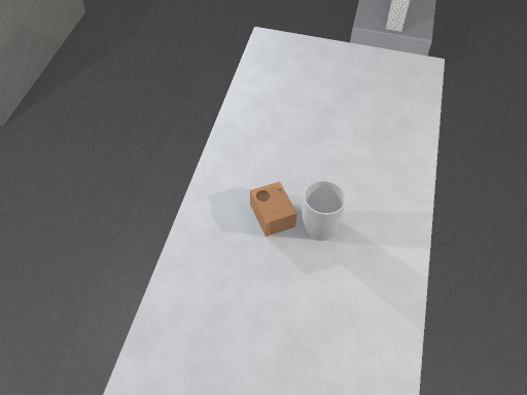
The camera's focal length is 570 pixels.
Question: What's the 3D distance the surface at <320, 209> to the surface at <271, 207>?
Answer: 4.4 in

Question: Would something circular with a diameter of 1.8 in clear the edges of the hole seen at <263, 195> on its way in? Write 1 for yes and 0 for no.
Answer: 0

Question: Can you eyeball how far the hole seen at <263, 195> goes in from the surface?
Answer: 0.4 in

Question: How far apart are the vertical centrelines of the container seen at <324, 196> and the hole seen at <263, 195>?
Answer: 4.8 in

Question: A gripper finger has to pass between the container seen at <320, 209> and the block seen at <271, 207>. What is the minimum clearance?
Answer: 0.4 in

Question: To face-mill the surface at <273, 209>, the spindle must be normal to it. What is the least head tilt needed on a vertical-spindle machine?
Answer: 0 degrees

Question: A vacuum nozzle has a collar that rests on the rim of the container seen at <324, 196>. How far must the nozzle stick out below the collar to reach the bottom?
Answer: 3.7 in

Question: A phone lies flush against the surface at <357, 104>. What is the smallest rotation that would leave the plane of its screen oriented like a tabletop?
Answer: 0 degrees

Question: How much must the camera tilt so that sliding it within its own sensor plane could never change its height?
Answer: 37 degrees

